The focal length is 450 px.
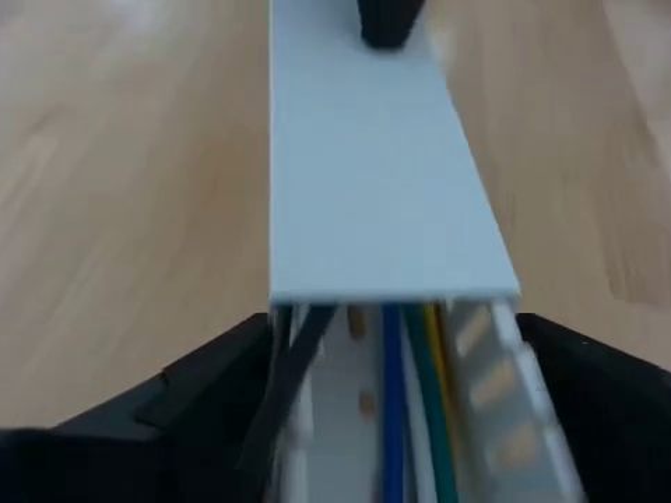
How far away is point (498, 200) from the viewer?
174 mm

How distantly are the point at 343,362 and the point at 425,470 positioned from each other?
0.115 feet

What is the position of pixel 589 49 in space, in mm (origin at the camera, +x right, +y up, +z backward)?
(148, 118, -255)

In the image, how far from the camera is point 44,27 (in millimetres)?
203

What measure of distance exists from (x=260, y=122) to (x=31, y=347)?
0.363 feet

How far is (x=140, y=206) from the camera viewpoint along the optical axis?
0.500ft

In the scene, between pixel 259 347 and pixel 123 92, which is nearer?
pixel 259 347

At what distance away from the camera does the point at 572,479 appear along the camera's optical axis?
80 mm

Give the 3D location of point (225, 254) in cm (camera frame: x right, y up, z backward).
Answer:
(-3.4, -0.1, -14.5)

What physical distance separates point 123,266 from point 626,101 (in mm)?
247

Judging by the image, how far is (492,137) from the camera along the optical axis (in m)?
0.196

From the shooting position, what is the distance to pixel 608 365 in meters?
0.075

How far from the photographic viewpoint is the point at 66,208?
5.86 inches

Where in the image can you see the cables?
(394, 405)

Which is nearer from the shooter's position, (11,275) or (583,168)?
(11,275)

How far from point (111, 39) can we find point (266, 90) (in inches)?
2.89

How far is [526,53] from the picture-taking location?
0.243 metres

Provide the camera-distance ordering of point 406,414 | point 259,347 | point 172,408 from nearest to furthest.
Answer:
point 172,408 < point 259,347 < point 406,414
